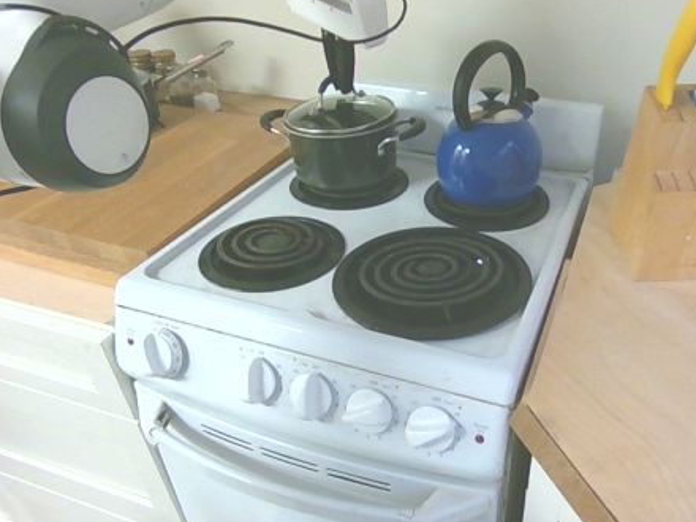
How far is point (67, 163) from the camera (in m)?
0.41
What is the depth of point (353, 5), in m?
0.76
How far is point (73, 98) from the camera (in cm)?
39.6
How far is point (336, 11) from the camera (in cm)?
80.7
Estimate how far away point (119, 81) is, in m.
0.42
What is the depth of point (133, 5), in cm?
49.3
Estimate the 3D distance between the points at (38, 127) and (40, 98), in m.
0.02
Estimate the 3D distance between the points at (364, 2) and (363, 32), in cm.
3.6
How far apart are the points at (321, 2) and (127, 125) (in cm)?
47.6
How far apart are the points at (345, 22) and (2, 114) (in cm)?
49.8
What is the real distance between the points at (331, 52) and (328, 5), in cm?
7.7
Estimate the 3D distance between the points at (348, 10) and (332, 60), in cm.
11.1
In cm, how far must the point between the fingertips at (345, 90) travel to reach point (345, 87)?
1.5
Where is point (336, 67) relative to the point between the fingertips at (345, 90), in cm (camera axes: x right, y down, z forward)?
-0.9, -2.5, -3.4
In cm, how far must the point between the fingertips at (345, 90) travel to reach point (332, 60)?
5.1
